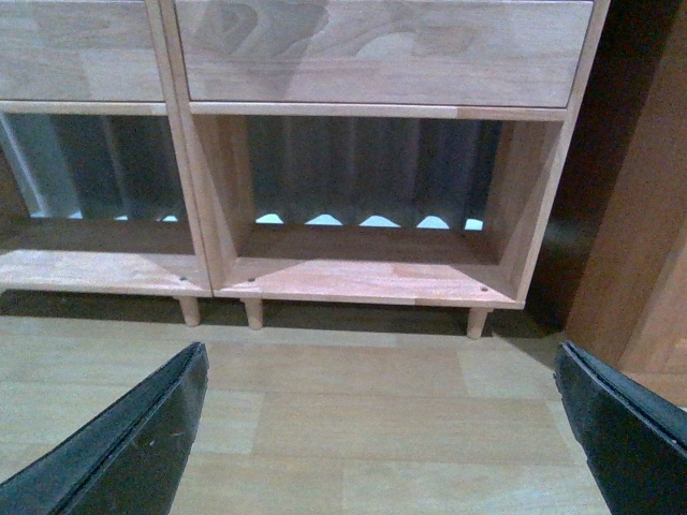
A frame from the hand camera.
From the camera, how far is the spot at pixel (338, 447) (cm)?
67.8 centimeters
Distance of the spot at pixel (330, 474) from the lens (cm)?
64.1 centimeters
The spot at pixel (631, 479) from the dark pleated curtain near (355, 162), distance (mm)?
885 millimeters
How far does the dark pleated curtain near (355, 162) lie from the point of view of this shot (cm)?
92.5 centimeters
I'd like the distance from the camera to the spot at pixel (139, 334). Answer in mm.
846 millimeters
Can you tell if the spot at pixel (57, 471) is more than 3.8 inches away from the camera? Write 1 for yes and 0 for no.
0
